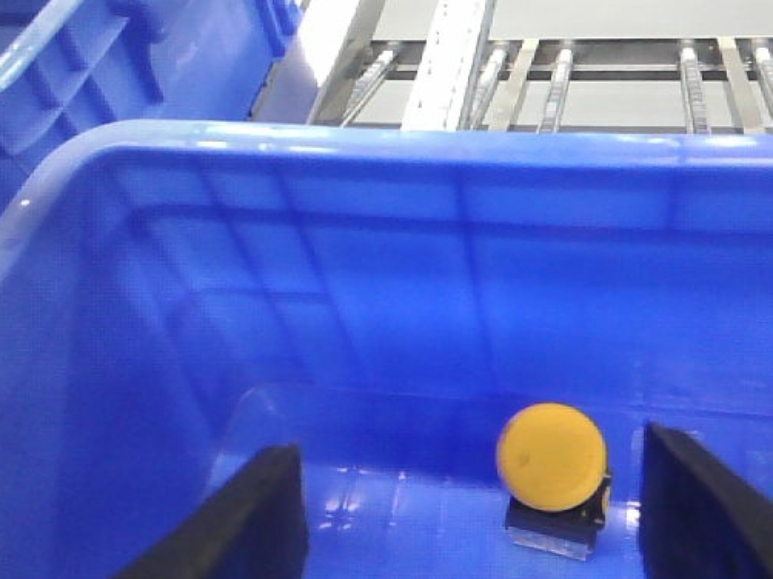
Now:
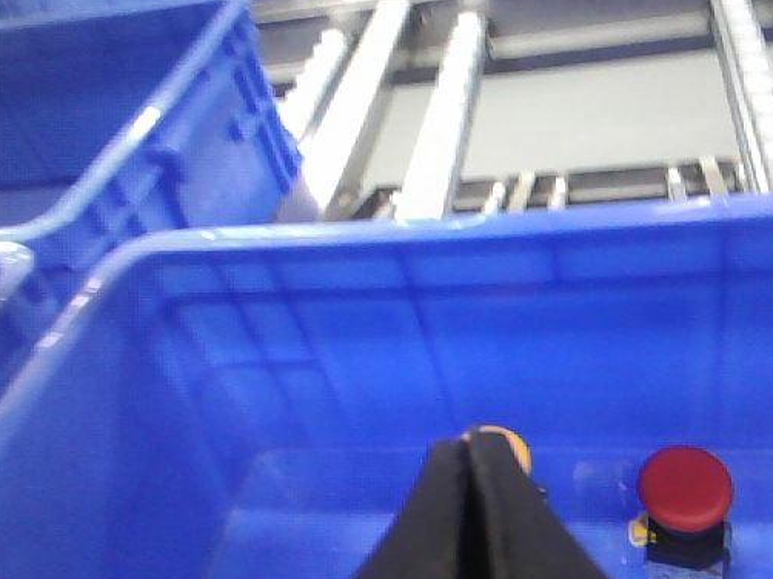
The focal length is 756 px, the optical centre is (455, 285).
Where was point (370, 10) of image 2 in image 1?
out of view
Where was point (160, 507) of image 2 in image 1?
[130, 467]
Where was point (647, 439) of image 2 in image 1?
[725, 410]
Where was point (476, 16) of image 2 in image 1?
out of view
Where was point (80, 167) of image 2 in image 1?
[28, 1]
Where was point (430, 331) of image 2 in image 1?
[481, 275]
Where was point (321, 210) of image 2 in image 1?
[322, 80]
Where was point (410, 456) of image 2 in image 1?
[432, 405]
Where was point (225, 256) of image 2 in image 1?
[215, 160]
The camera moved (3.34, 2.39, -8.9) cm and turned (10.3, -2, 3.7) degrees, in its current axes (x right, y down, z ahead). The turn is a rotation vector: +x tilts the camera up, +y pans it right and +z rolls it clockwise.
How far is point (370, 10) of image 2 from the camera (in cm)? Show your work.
Match in image 1: out of view, so can't triangulate
Estimated depth ≈ 98.4 cm
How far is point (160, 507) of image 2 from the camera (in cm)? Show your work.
Match in image 1: (130, 467)
Lens distortion: small
Corrected for the turn = (130, 467) rotated by (-10.3, 2, -3.7) degrees = (158, 636)
Shift in y = 636 - 507 = 129 px
Pixels from centre = 636 - 285 = 351 px
Depth = (focal length × move down - pixels from centre × move ahead) / shift = (756 × 2.39 - 351 × (-8.9)) / 129 = (1806.84 - (-3123.9)) / 129 = 4930.74 / 129 = 38.2 cm
